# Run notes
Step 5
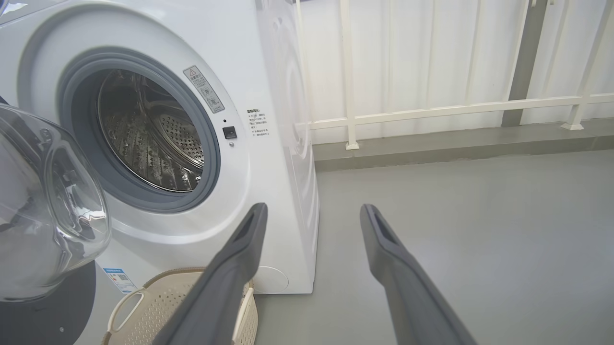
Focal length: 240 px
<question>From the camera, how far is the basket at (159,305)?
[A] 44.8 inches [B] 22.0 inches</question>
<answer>[B] 22.0 inches</answer>
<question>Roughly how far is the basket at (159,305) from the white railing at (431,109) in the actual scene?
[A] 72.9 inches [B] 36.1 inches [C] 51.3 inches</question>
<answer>[C] 51.3 inches</answer>
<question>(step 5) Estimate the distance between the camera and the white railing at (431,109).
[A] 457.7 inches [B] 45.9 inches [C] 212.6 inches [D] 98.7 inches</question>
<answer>[B] 45.9 inches</answer>
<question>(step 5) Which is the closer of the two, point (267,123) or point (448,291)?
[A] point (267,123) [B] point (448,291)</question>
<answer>[A] point (267,123)</answer>
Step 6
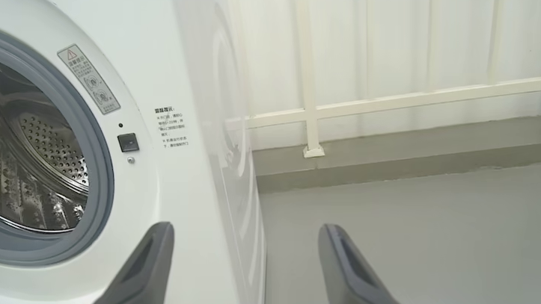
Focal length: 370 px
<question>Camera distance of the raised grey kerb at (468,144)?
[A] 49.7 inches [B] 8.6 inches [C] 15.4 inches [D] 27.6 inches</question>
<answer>[A] 49.7 inches</answer>
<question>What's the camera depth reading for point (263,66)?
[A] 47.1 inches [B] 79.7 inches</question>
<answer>[A] 47.1 inches</answer>
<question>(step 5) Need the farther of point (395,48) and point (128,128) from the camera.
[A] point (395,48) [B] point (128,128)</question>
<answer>[A] point (395,48)</answer>
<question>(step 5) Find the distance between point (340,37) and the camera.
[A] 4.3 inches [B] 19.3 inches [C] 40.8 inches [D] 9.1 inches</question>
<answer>[C] 40.8 inches</answer>
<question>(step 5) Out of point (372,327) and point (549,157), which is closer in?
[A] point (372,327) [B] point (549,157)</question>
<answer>[A] point (372,327)</answer>
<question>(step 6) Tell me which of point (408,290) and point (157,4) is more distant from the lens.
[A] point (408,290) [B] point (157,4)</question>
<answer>[A] point (408,290)</answer>
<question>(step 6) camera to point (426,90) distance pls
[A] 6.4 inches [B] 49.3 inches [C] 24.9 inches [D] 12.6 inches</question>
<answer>[B] 49.3 inches</answer>
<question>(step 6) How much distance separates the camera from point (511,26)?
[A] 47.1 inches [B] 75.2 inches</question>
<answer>[A] 47.1 inches</answer>
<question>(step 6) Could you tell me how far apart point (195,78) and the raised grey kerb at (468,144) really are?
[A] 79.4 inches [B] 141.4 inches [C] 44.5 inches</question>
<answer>[C] 44.5 inches</answer>
